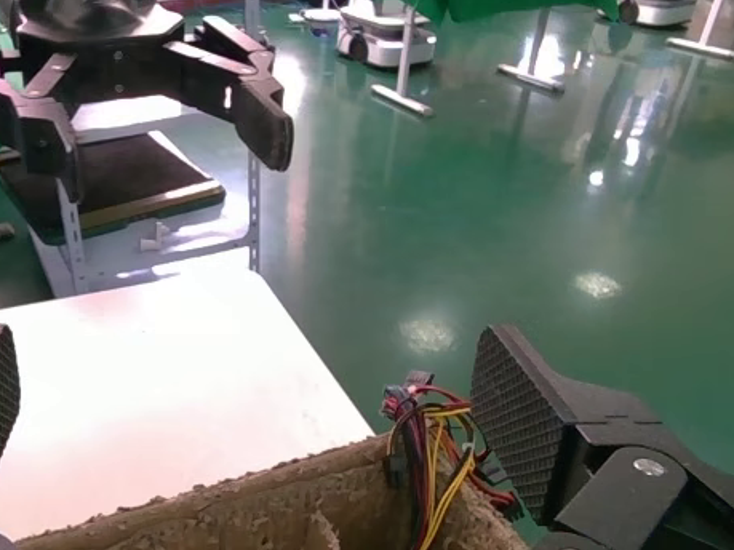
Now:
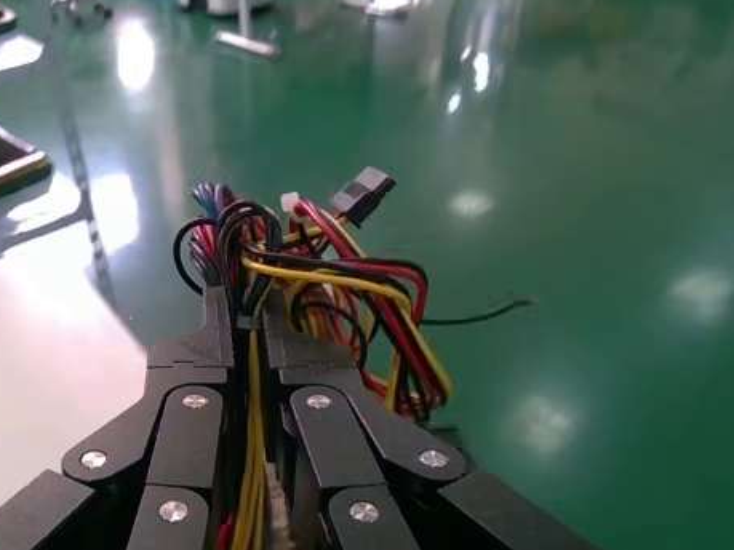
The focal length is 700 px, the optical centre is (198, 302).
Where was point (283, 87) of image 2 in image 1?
[429, 144]
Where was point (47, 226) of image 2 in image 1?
[219, 245]
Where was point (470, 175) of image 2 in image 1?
[602, 254]
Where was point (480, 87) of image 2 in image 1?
[628, 169]
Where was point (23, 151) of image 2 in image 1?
[201, 176]
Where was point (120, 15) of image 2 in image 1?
[280, 53]
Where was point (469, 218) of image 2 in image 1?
[598, 297]
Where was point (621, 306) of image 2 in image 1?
out of view
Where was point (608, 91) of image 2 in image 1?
out of view
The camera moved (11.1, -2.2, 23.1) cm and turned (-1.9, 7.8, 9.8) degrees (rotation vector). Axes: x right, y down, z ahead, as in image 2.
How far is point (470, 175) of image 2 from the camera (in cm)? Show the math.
Same point in image 1: (602, 254)
Lens distortion: small
Corrected for the turn = (602, 254) rotated by (1.9, -7.8, -9.8) degrees = (471, 178)
Shift in y = 178 - 175 = 3 px, too small to triangulate
Estimated depth ~ 240.3 cm
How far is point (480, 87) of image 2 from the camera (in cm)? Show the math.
Same point in image 1: (628, 169)
Lens distortion: small
Corrected for the turn = (628, 169) rotated by (1.9, -7.8, -9.8) degrees = (481, 95)
Shift in y = 95 - 87 = 8 px, too small to triangulate
Estimated depth ~ 303.6 cm
